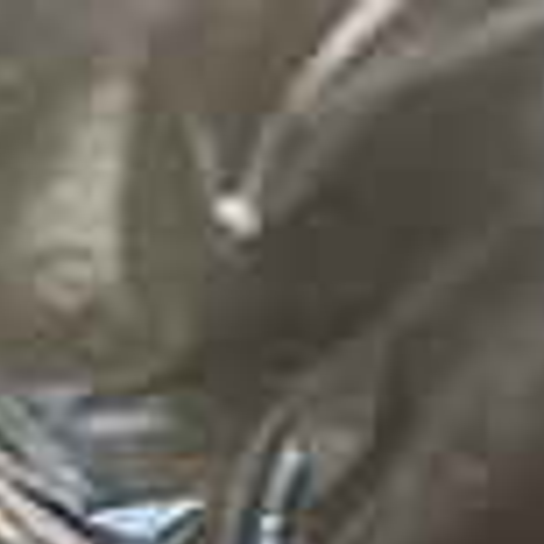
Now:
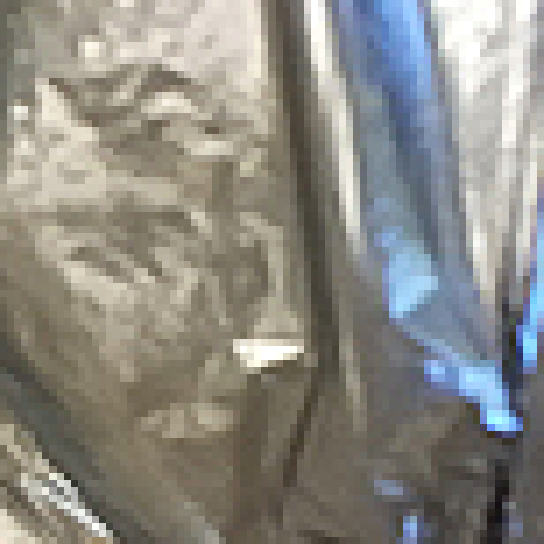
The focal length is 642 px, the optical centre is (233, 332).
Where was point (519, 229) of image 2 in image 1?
out of view
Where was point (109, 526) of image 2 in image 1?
out of view
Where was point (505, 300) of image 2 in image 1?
out of view
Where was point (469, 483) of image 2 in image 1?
out of view
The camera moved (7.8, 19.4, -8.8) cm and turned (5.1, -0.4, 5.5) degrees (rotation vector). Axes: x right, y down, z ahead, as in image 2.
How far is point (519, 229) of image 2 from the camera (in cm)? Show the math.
Match in image 1: out of view, so can't triangulate
Depth ≈ 12.8 cm
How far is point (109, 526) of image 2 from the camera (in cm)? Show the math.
Match in image 1: out of view, so can't triangulate
Depth ≈ 13.9 cm
